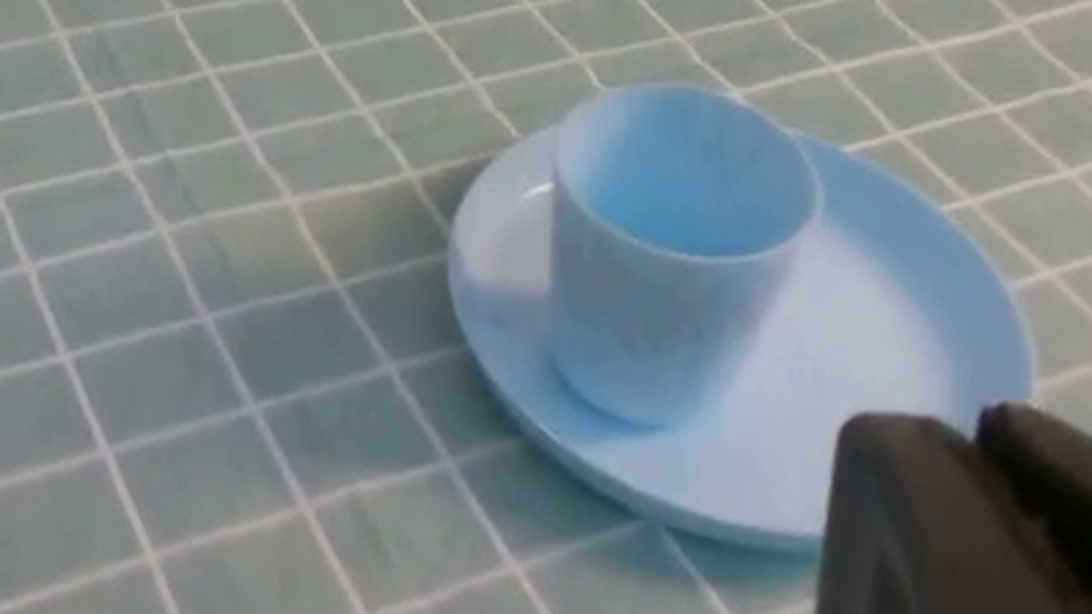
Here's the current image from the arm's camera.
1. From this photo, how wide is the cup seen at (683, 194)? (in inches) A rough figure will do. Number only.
3
